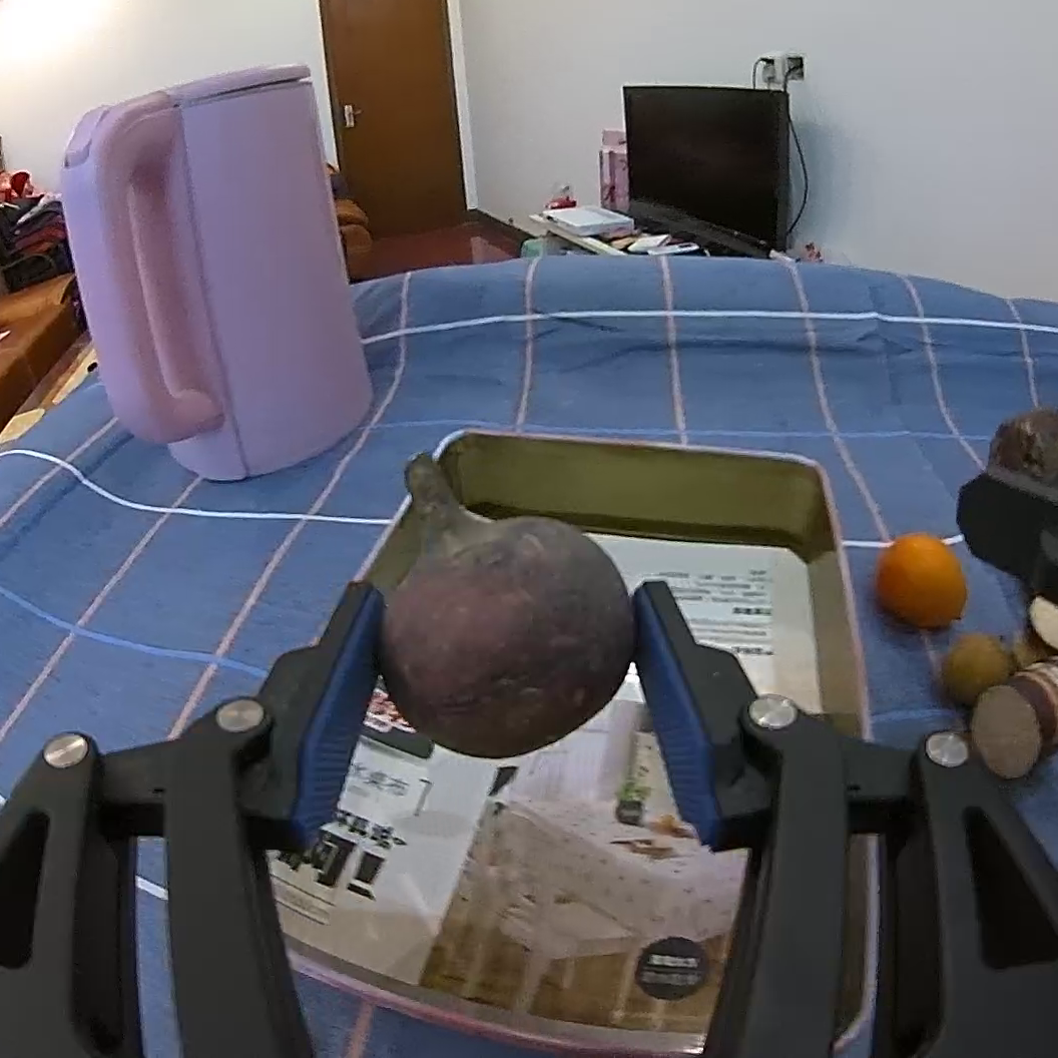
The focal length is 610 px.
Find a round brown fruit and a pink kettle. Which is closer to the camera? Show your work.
Round brown fruit: pixel (509, 630), depth ≈ 9.3 cm
Pink kettle: pixel (202, 232), depth ≈ 25.2 cm
Depths: 9.3 < 25.2
Closer: round brown fruit
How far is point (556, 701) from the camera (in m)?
0.09
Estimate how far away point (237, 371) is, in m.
0.29
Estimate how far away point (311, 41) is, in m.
3.26
